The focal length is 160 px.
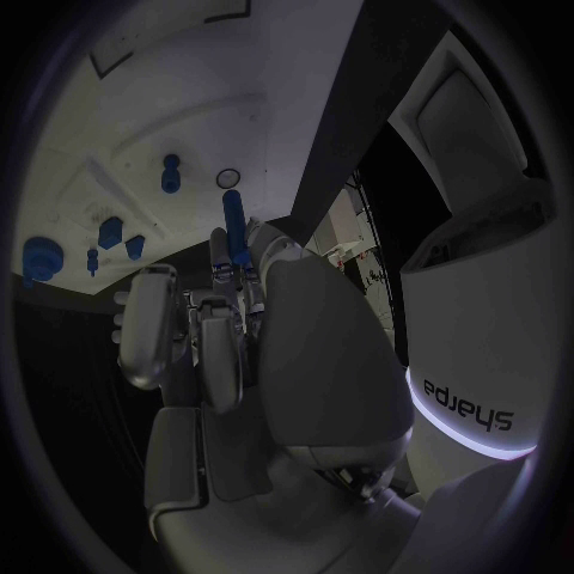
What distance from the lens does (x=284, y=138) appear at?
0.369 ft

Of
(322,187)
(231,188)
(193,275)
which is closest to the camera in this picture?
(231,188)

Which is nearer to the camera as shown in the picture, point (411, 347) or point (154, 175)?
point (154, 175)

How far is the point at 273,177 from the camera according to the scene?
6.02 inches

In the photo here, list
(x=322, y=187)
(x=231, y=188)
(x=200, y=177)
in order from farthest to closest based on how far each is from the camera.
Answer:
(x=322, y=187)
(x=231, y=188)
(x=200, y=177)

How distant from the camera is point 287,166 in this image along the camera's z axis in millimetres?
146

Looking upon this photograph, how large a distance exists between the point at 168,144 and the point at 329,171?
16.9 cm

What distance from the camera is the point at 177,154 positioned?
0.271ft

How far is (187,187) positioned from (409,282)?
0.749 feet

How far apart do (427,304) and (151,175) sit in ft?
0.821

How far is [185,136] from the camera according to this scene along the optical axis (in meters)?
0.075

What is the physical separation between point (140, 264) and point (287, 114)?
0.787 feet

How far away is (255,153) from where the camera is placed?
11.2cm

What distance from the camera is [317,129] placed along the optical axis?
11.3cm

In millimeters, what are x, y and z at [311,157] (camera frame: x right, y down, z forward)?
(29, -106, 143)

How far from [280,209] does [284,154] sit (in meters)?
0.088

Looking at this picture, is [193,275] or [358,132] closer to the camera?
[358,132]

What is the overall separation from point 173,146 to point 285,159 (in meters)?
0.098

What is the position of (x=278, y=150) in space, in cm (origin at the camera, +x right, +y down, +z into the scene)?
(-0.5, -9.6, 12.2)

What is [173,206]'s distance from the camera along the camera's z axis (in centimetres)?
12.5

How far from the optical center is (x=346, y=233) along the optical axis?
134.7cm

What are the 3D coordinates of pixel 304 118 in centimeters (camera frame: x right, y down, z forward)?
(1.7, -10.6, 10.0)

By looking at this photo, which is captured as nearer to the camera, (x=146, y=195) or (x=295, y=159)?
(x=146, y=195)
